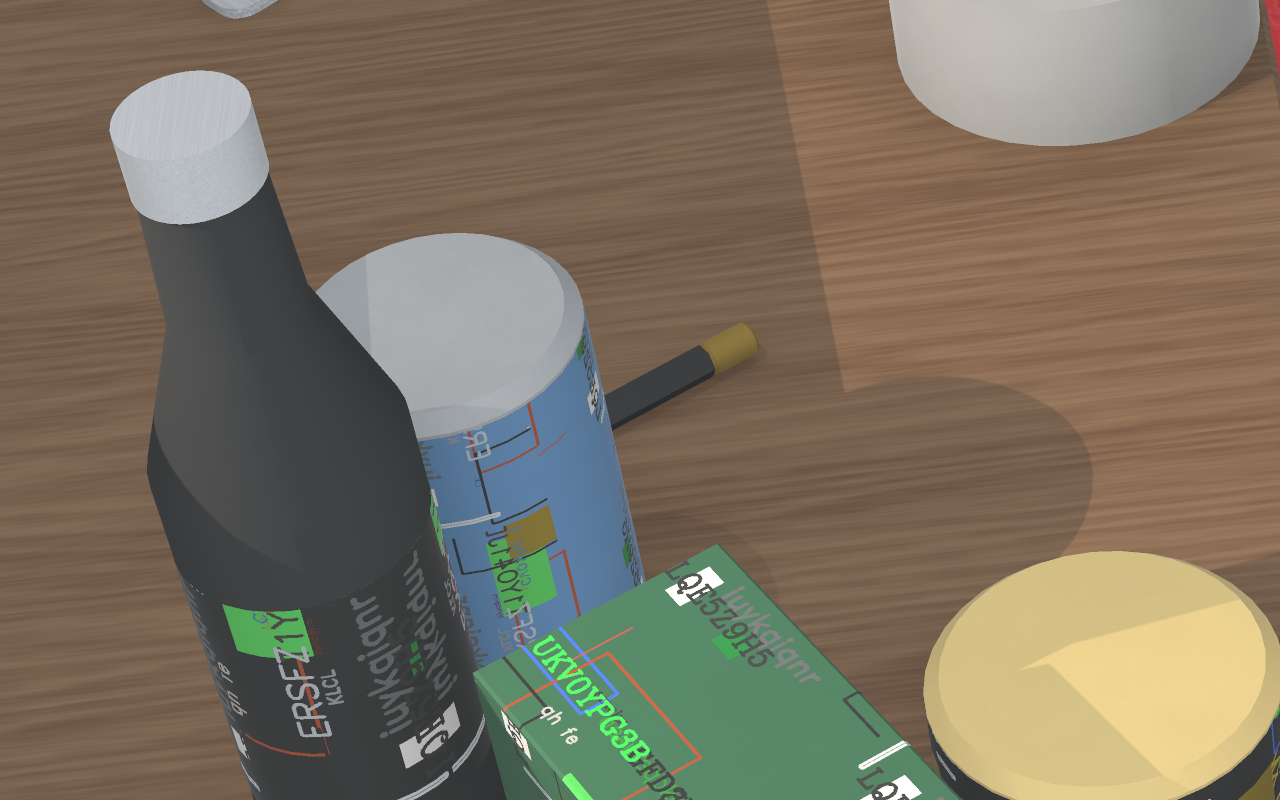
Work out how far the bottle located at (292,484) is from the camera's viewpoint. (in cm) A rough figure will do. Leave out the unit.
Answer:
86
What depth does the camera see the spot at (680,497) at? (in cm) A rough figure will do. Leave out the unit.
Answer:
106
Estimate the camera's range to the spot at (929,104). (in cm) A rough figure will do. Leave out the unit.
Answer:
117
